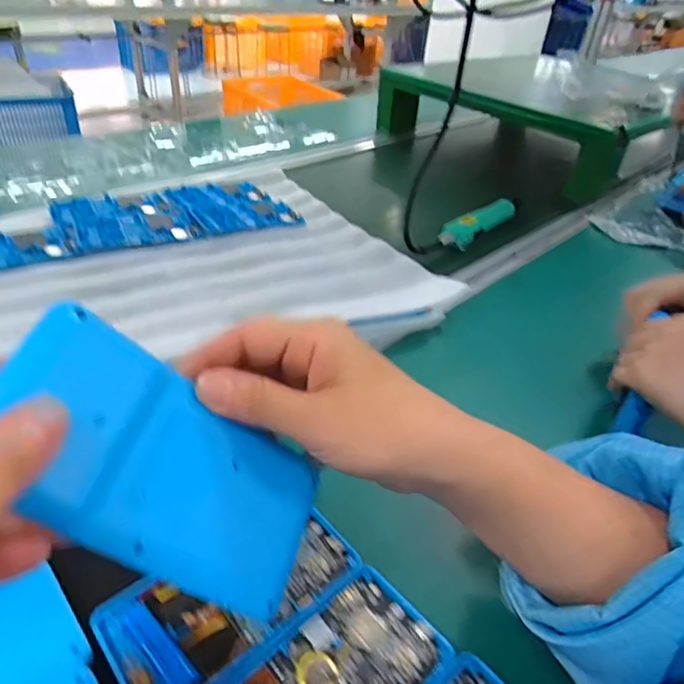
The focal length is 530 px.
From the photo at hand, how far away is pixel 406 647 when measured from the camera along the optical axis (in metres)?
0.29

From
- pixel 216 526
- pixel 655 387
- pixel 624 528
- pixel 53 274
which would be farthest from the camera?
pixel 53 274

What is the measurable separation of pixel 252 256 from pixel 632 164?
3.289ft

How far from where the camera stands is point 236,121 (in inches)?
105.29

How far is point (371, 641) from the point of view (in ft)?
0.95

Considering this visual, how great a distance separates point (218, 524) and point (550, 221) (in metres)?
0.73

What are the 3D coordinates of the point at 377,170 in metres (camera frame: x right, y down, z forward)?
(0.075, -0.359, 1.110)

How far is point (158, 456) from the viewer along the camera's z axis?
0.656ft

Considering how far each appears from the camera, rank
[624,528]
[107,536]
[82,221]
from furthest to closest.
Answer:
[82,221]
[624,528]
[107,536]

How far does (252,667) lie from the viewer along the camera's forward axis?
10.79 inches

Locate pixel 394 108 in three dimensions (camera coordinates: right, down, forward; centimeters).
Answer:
(10.7, -47.4, 108.0)

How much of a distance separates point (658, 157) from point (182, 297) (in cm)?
104.1

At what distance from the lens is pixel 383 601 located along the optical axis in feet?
1.01

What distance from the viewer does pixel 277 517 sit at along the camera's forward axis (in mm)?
229

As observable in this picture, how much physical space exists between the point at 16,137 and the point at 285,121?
1167 millimetres

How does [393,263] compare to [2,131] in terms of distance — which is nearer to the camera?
[393,263]

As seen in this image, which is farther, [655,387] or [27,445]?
[655,387]

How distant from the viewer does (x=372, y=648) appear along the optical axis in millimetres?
288

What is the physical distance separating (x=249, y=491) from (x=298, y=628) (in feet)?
0.38

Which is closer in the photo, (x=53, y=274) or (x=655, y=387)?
(x=655, y=387)

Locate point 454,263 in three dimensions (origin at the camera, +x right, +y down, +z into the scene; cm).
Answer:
(14.5, -10.2, 68.7)

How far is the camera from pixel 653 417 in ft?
1.34

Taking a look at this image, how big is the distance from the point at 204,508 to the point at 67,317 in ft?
0.29
